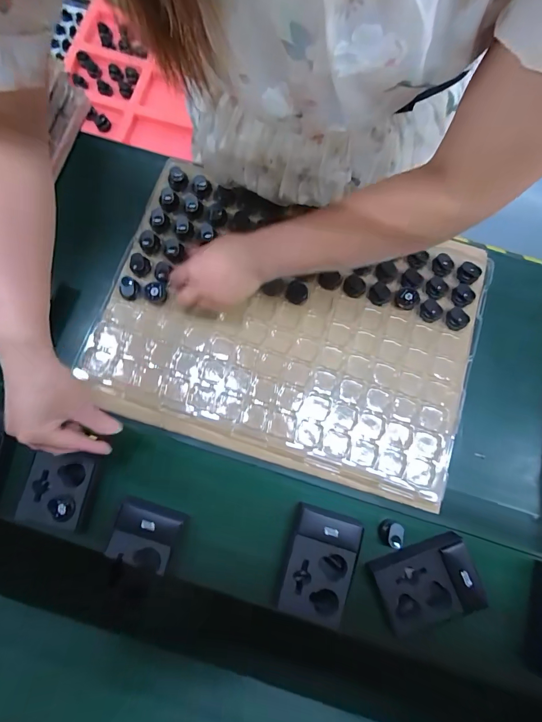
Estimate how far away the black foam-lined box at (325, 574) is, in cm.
42.8
